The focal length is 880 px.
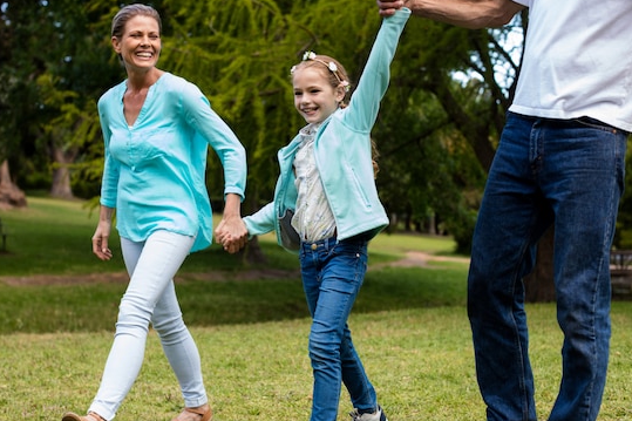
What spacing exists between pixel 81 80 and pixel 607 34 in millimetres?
18389

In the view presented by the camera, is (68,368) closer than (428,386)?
No

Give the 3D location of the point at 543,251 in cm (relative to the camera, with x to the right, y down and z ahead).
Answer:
(352, 64, 1362)

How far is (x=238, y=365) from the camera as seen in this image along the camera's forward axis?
6.52m

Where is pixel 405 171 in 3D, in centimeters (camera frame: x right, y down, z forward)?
(180, -78, 1771)

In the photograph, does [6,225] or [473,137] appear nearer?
[473,137]

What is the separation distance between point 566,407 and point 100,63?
18146 millimetres

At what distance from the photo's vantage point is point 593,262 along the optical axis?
2.94 m

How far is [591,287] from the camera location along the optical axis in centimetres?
294

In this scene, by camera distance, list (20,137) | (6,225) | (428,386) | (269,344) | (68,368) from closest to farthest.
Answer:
(428,386) → (68,368) → (269,344) → (20,137) → (6,225)

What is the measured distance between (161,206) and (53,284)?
15329 mm

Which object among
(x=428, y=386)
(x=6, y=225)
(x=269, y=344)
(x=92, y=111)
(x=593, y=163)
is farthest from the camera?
(x=6, y=225)

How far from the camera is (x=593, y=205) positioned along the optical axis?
9.59ft

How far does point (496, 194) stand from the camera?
319cm

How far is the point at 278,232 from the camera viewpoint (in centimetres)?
387

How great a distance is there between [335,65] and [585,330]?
4.99 feet

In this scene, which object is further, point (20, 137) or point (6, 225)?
point (6, 225)

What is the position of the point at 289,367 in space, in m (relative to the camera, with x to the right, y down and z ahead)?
(-0.19, 1.13, 6.28)

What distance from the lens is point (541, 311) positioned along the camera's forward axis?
35.2 ft

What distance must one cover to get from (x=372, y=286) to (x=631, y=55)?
18118 mm

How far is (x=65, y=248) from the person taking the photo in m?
24.2

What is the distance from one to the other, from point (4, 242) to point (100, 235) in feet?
63.3

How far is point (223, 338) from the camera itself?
8.88 m
